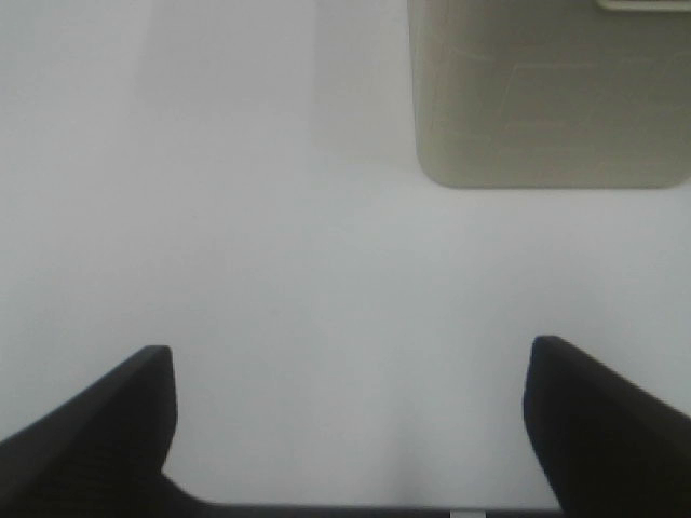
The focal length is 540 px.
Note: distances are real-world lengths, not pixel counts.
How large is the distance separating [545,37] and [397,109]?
0.221 meters

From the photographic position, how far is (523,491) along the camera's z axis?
12.35 inches

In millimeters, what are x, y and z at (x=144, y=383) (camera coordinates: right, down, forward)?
(-38, 27, 102)

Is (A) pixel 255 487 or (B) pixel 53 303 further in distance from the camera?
(B) pixel 53 303

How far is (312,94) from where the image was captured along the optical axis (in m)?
0.486

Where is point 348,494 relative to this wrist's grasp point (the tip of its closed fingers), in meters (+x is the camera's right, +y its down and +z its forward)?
(0.001, 0.115, 0.192)

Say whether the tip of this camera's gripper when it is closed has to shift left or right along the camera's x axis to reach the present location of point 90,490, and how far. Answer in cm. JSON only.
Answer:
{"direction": "left", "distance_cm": 3.9}

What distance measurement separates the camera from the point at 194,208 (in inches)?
16.50

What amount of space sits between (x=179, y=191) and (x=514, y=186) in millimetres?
258

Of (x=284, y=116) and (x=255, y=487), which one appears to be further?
(x=284, y=116)

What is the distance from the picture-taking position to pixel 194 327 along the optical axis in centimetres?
36.8

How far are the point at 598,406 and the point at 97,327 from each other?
34.8 cm

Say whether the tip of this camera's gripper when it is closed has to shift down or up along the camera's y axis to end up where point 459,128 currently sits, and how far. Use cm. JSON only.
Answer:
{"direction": "up", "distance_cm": 10.2}

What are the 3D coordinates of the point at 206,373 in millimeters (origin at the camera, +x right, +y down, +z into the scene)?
(-90, 86, 351)

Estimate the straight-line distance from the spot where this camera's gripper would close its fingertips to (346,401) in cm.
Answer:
23.2

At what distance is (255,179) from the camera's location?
0.435m

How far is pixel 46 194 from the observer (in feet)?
1.393

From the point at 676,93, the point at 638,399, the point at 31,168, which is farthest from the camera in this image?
the point at 31,168

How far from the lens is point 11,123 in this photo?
1.514 ft

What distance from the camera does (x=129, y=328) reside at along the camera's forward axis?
1.205ft

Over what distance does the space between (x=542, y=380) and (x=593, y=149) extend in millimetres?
281

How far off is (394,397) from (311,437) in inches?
2.25

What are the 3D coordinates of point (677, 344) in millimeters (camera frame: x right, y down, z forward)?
(218, 68, 358)

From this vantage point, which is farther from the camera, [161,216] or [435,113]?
[161,216]

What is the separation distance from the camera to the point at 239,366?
13.92 inches

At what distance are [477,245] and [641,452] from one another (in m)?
0.329

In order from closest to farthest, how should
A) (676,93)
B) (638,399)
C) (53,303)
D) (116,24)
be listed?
(638,399), (676,93), (53,303), (116,24)
